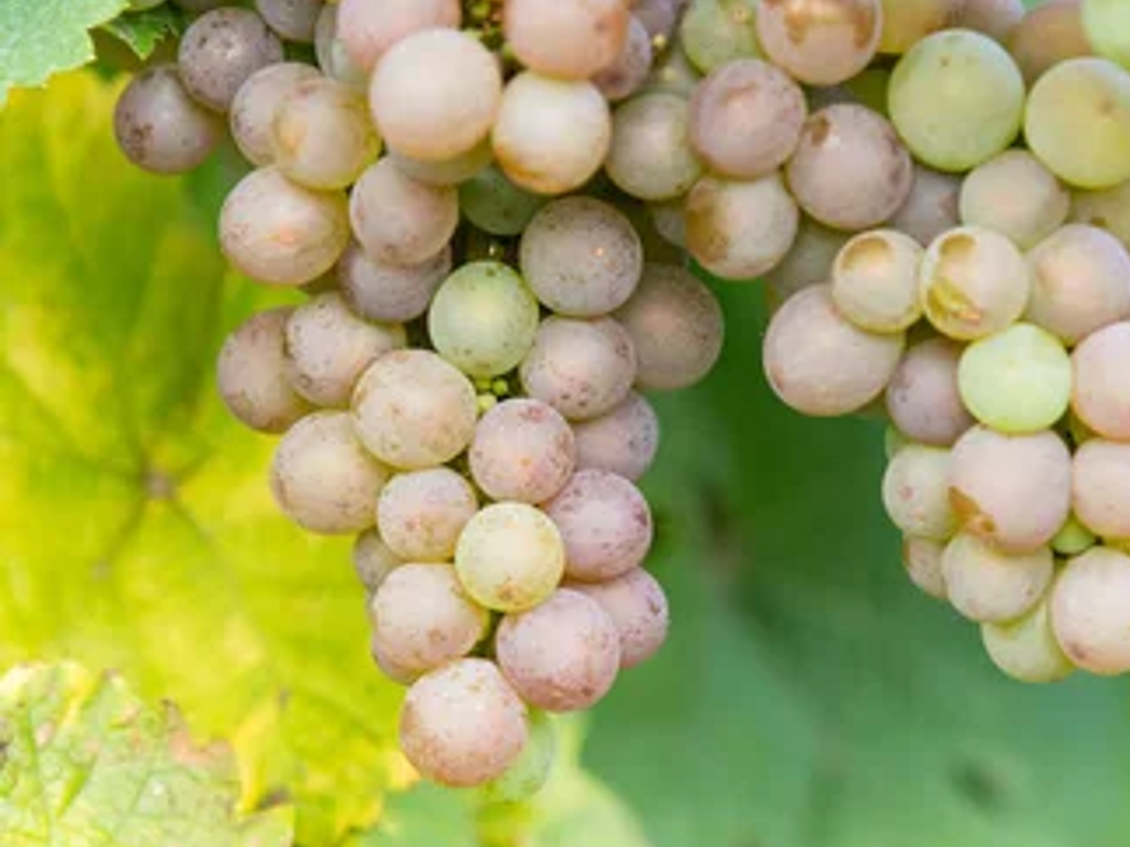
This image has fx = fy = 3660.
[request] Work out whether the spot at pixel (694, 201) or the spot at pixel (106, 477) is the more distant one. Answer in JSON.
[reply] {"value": "spot at pixel (106, 477)"}
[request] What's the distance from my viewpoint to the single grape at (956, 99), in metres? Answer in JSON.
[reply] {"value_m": 0.365}
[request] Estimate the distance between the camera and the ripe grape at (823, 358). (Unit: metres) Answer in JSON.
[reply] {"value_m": 0.373}
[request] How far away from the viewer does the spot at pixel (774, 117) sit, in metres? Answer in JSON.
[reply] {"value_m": 0.362}
